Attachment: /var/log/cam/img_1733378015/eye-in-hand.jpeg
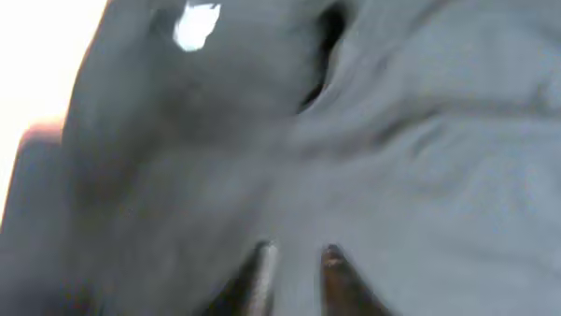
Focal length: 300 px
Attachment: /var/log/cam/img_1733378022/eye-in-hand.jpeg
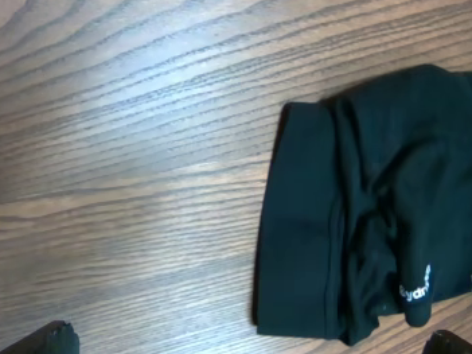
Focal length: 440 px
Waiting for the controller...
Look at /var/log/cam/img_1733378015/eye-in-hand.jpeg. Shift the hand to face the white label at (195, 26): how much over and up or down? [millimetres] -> left by 62, then up by 58
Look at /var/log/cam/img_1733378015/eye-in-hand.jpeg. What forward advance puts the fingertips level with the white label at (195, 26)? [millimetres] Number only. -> 123
